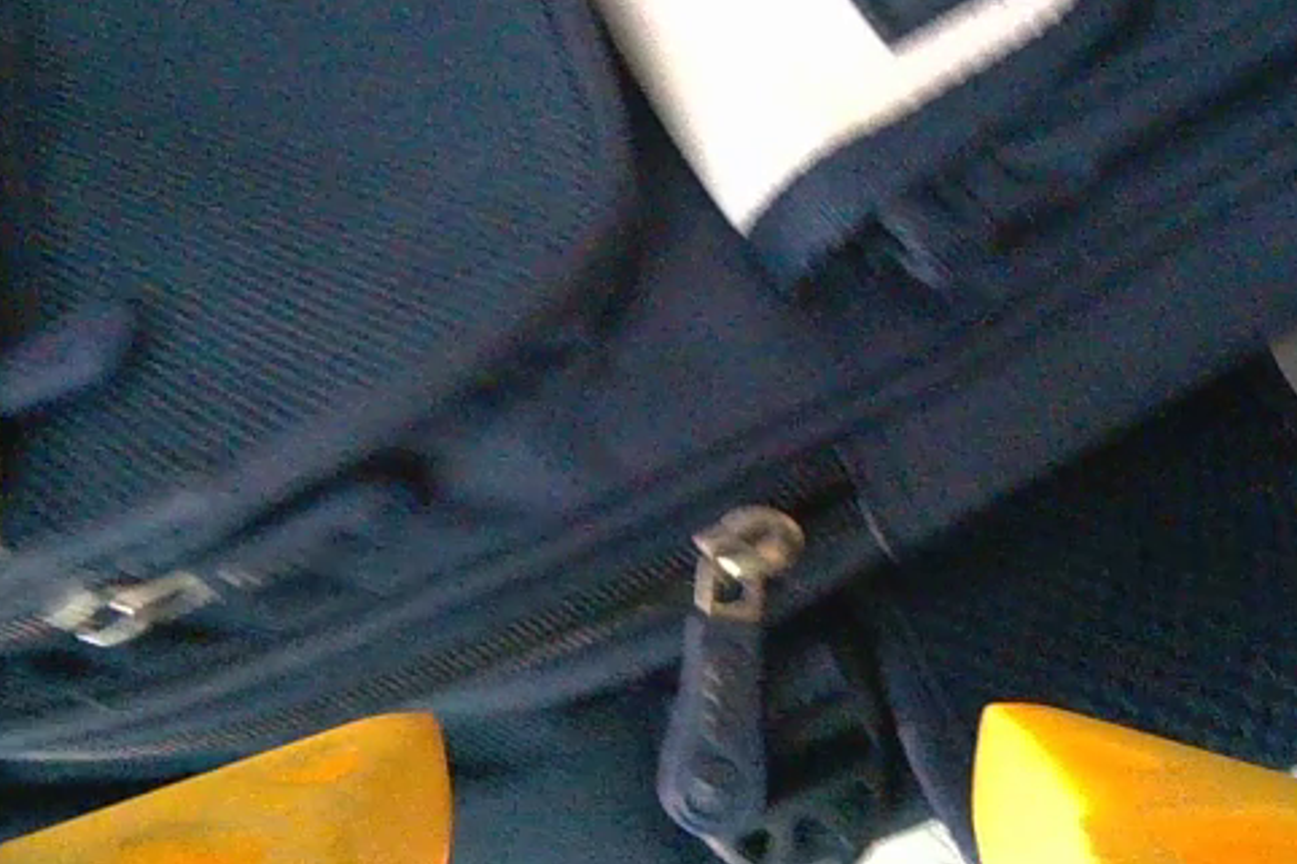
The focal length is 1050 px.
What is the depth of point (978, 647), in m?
0.142
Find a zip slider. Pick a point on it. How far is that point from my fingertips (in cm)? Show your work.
Where the fingertips would meet: pixel (712, 762), depth ≈ 9.3 cm
Zip slider: pixel (711, 779), depth ≈ 13.9 cm
Forward = object depth - fingertip depth = 13.9 - 9.3 = 4.6 cm
Right of the fingertips ≈ 0.0 cm
Down from the fingertips ≈ 2.0 cm
Total distance = √(forward² + right² + down²) = √(4.6² + 0.0² + 2.0²) = 5.0 cm
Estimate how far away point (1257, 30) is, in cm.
13.2
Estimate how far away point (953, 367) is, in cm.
14.1
